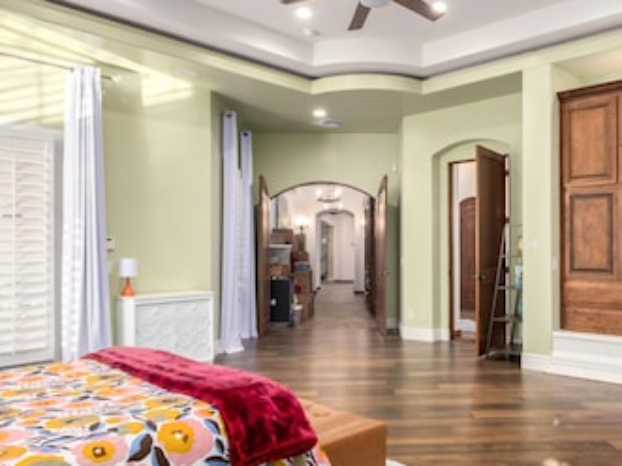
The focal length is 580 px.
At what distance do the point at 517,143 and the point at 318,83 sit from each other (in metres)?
2.45

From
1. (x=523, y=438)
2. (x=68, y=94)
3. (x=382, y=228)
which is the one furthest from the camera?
(x=382, y=228)

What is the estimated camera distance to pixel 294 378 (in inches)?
213

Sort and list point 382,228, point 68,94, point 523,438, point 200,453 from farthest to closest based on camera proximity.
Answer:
point 382,228 > point 68,94 > point 523,438 > point 200,453

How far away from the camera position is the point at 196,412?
214 centimetres

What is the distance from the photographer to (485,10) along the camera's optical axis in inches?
204

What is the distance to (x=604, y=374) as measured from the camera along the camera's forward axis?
199 inches

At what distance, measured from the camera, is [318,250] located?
17.5m

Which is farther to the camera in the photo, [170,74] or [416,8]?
[170,74]

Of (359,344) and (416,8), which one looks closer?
(416,8)

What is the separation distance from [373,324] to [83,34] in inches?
235

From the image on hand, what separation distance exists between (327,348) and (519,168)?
313 centimetres

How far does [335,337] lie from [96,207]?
3775mm

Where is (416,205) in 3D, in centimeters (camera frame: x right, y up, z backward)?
(143, 37, -763)

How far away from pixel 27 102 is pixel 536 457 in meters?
4.67

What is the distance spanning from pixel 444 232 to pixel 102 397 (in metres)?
5.77

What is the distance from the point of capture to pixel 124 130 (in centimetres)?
566

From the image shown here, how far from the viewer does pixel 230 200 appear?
7.28 m

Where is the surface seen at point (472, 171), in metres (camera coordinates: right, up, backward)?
(2.28, 0.86, -7.85)

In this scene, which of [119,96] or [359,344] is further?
[359,344]

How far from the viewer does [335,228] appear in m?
19.7

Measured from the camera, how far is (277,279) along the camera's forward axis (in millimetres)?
9507

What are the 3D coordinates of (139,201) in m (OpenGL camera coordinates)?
(-1.61, 0.31, -5.78)
